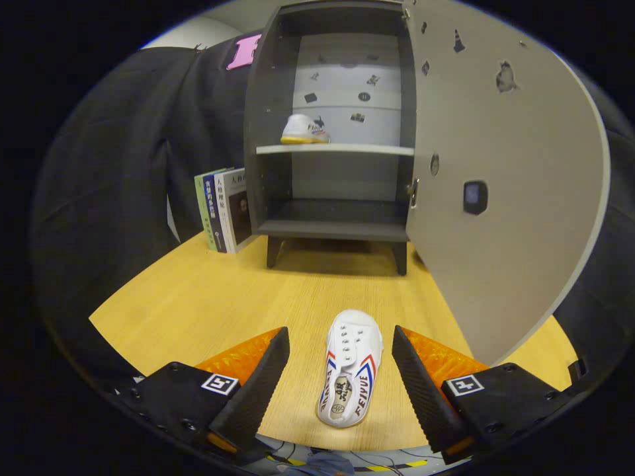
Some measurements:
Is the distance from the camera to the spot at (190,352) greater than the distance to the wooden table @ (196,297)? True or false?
False

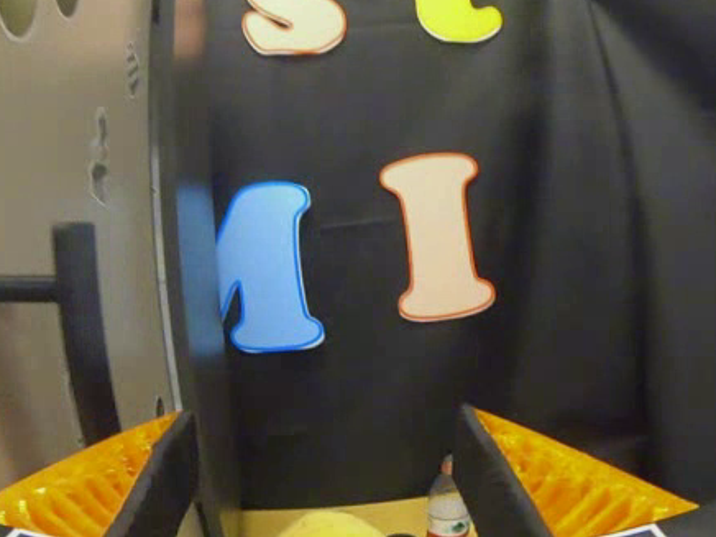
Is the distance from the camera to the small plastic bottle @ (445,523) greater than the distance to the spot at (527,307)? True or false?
False

